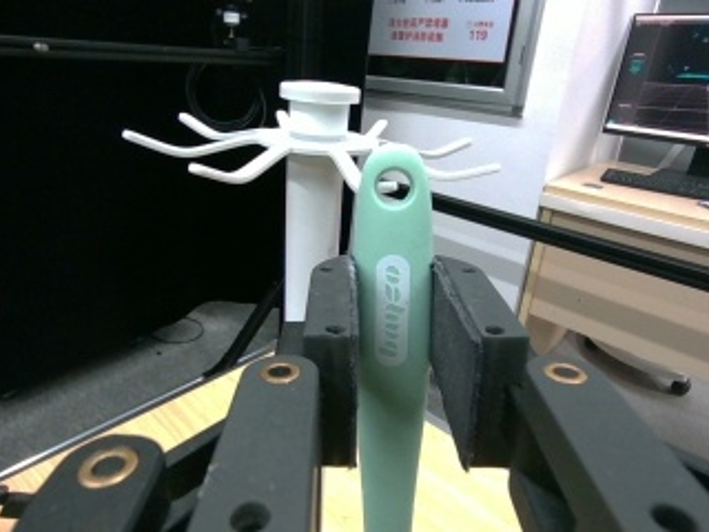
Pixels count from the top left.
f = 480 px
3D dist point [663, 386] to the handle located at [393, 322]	2.01 m
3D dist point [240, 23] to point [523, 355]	1.64 m
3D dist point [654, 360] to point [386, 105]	1.14 m
